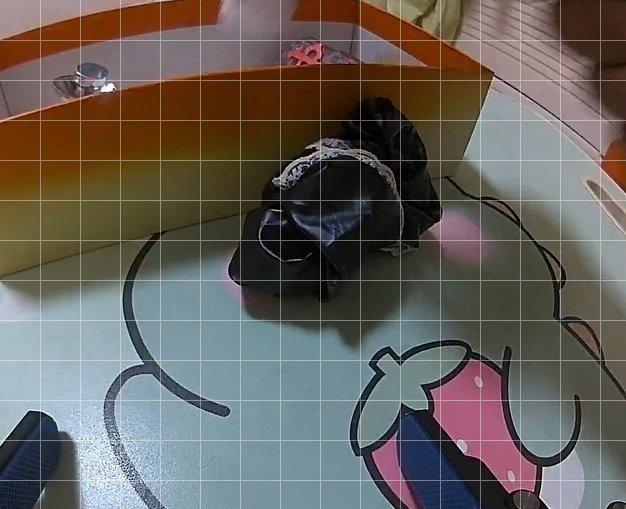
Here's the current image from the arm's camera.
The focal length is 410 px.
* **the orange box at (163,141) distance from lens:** 12.6 cm
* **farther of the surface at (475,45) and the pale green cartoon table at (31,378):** the surface at (475,45)
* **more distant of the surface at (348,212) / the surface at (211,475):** the surface at (348,212)
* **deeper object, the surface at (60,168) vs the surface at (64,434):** the surface at (60,168)
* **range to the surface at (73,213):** 12.8 cm
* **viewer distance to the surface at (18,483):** 6.3 cm
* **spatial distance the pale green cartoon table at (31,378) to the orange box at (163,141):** 9.0 cm
